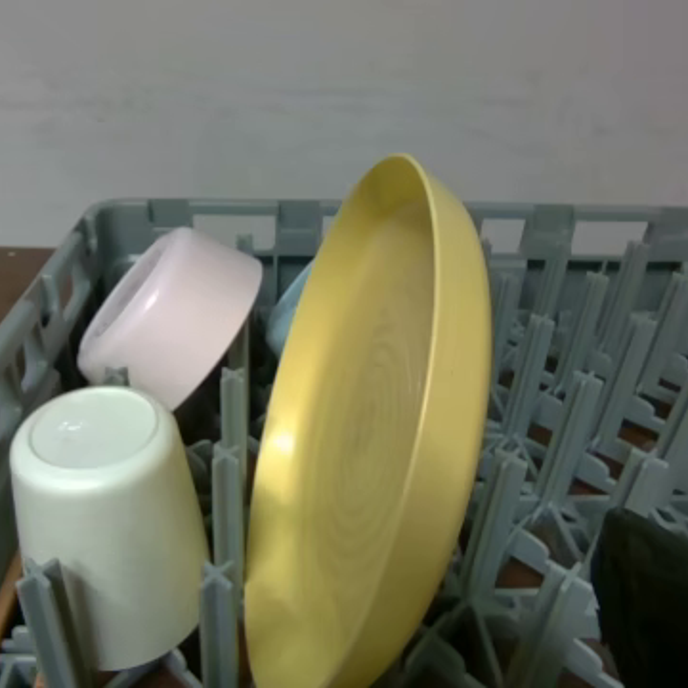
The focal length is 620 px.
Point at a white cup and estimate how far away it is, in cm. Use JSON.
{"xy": [104, 490], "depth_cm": 19.3}
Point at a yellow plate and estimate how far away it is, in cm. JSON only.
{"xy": [377, 408], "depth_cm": 24.4}
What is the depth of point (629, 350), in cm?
33.5
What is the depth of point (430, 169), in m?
0.574
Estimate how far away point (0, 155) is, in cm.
58.4
